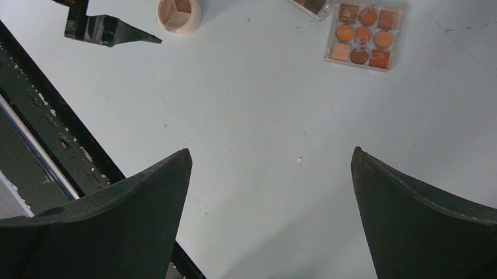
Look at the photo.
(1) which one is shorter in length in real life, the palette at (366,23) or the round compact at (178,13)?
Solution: the round compact
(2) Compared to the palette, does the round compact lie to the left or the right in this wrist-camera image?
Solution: left
